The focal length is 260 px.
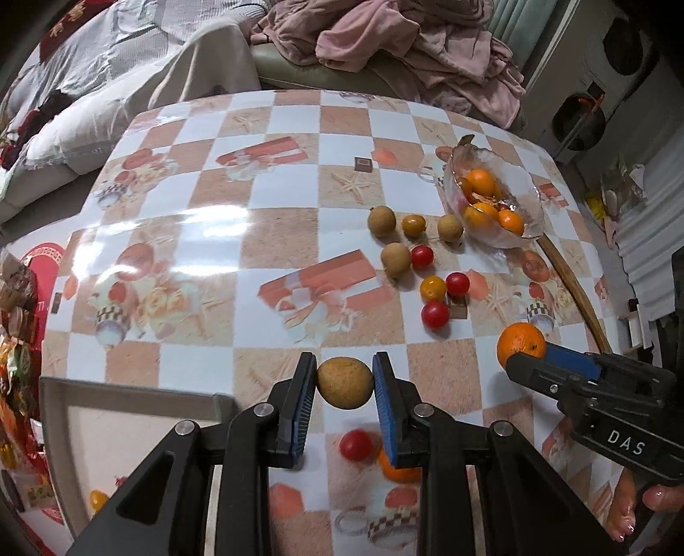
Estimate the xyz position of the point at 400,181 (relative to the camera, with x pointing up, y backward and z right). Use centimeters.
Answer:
(11.8, -26.1, 6.0)

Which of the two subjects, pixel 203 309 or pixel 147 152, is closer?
pixel 203 309

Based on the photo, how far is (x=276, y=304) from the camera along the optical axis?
7.70 inches

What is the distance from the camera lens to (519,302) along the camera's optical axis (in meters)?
0.227

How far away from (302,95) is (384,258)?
0.282 meters

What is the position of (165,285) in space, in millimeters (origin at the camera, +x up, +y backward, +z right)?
(5, -187, -153)

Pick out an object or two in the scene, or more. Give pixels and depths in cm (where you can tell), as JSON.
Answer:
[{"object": "tan round fruit", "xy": [344, 384], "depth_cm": 10.4}, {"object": "glass bowl", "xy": [530, 201]}, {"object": "orange fruit", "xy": [400, 473]}, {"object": "tabletop", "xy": [205, 240], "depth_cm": 20.7}, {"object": "red cherry tomato", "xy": [356, 445], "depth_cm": 15.0}]

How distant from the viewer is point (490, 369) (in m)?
0.197

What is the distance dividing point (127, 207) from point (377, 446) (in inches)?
13.42

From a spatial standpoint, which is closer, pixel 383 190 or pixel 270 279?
pixel 270 279

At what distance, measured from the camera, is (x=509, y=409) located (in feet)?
0.608

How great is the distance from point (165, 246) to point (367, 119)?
11.28 inches

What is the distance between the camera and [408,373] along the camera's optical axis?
0.189 meters

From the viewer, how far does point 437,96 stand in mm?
564

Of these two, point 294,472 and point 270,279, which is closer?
point 294,472

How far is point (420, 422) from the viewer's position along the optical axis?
0.071 metres

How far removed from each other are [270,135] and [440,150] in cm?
21.7

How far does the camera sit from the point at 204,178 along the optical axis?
23.3 cm
